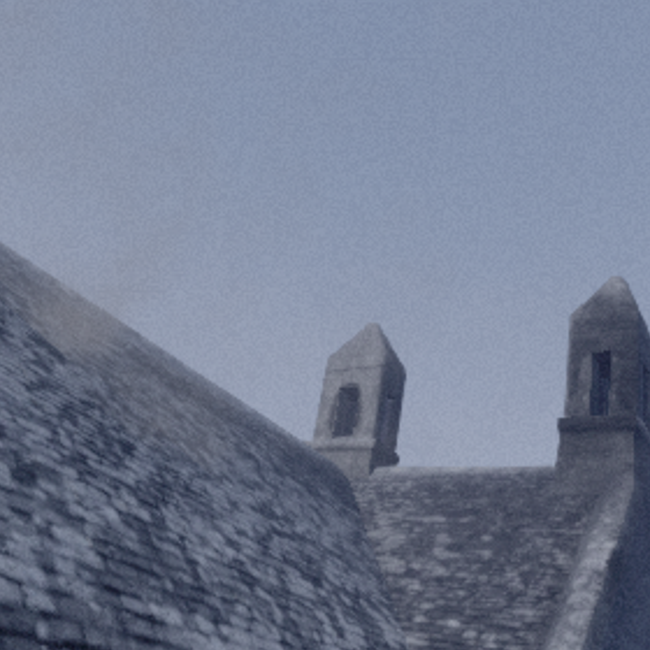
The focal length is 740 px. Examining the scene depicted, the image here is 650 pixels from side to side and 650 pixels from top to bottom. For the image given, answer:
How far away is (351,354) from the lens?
1888 centimetres

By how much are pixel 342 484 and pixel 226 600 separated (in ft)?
30.5

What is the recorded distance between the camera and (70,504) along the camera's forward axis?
230 inches

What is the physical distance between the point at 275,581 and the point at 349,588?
91.7 inches

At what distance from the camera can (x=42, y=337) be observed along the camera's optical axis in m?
8.85

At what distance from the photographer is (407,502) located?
14807mm

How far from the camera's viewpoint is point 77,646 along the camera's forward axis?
444 centimetres

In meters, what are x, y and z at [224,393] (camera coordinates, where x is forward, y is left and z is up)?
(14.16, 2.00, -1.40)

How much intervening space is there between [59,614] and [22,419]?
2.34m

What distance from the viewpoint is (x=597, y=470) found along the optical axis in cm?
1362

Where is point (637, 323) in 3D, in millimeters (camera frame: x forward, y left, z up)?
(14840, -5781, -98)

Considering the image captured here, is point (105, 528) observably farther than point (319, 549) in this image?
No

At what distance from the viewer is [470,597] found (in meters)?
11.0

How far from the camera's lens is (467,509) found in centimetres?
1388

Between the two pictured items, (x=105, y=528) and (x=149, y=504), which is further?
(x=149, y=504)

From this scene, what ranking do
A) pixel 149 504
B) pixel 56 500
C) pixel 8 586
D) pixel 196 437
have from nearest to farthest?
pixel 8 586 → pixel 56 500 → pixel 149 504 → pixel 196 437

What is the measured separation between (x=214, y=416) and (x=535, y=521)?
18.8ft

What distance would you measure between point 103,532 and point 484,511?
9214mm

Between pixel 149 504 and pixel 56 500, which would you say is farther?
pixel 149 504

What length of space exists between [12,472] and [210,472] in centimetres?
405

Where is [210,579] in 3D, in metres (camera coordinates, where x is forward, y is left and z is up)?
(6.80, 1.11, -2.45)

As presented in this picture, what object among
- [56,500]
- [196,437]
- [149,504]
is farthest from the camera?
[196,437]

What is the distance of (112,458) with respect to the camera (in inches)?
286
